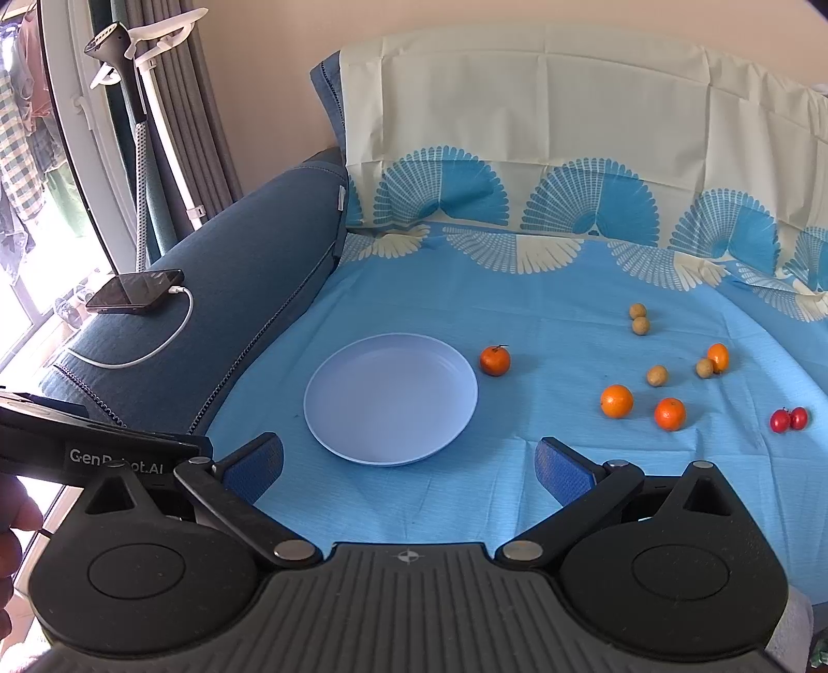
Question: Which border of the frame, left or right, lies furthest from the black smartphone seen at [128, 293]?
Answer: Right

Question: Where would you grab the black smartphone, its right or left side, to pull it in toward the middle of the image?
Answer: Right

